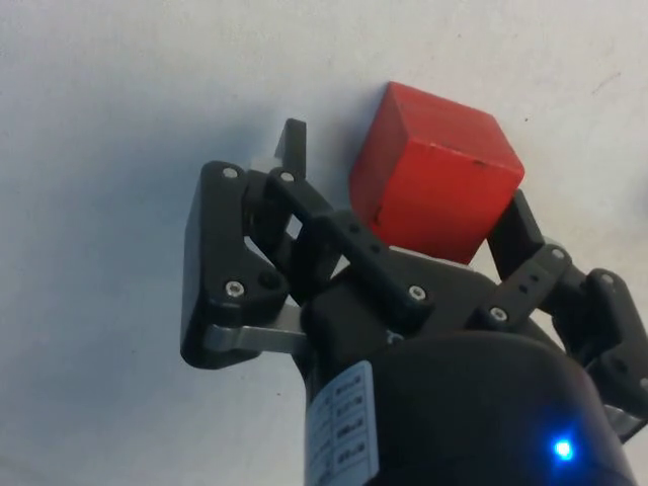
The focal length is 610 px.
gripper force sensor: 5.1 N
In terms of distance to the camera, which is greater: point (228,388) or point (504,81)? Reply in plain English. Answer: Of point (228,388) and point (504,81), the one sitting further away is point (228,388).
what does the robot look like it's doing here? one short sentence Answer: It seems to be picking up or releasing a red block with its gripper.
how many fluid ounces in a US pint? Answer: 16 US fl oz
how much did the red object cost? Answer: Can't tell from the photo.
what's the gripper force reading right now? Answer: 5.1 N
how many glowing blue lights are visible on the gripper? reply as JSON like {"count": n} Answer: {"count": 1}
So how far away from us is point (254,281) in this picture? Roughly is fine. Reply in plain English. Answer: Point (254,281) lies at roughly 15 cm from the camera.
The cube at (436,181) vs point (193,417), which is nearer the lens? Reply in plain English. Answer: Of the two, the cube at (436,181) and point (193,417), the one nearest the camera is the cube at (436,181).
